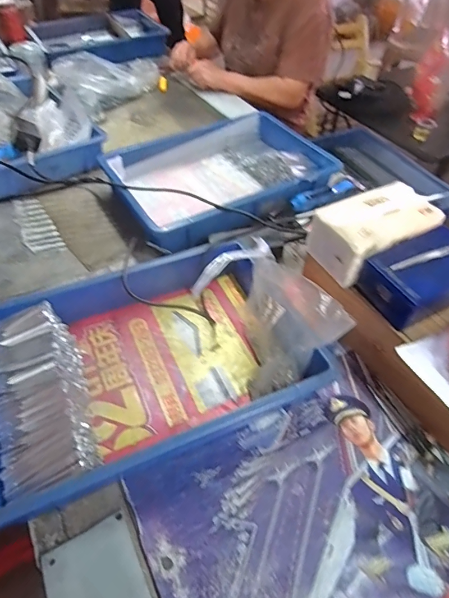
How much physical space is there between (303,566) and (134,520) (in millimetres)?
190

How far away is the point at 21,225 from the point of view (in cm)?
74.6

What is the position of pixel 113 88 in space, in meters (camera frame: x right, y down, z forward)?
(-0.303, -0.570, 1.044)

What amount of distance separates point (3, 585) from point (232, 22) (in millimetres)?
1617

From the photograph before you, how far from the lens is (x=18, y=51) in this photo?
1067mm

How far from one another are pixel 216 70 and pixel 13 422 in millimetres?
1045

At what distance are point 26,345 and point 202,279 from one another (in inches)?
10.38

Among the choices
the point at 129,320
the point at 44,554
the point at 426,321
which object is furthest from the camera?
the point at 129,320

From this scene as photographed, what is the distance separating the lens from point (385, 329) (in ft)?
1.896

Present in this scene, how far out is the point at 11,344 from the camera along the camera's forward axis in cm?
50.7

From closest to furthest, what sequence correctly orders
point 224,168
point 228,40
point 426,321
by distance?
point 426,321
point 224,168
point 228,40

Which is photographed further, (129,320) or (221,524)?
(129,320)

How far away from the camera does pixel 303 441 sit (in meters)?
0.526

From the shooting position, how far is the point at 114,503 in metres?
0.455

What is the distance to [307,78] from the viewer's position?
1142 mm

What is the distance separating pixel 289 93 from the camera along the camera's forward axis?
111.2 cm

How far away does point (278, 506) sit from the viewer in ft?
1.555

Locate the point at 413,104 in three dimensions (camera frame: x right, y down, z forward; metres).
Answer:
(0.635, -0.657, 1.363)

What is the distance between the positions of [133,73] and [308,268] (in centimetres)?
89.8

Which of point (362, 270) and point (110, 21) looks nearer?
point (362, 270)

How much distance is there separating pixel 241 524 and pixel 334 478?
12.7cm

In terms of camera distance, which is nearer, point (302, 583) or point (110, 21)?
point (302, 583)

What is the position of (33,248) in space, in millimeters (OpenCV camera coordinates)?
(-358, -95, 719)
